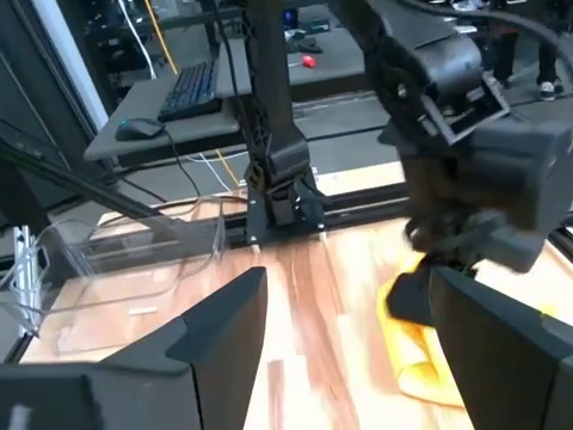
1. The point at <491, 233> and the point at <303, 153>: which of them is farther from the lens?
point at <303, 153>
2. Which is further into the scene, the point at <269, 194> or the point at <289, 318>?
point at <269, 194>
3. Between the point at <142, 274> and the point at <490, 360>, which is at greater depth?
point at <142, 274>
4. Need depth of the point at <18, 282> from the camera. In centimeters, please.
52.4
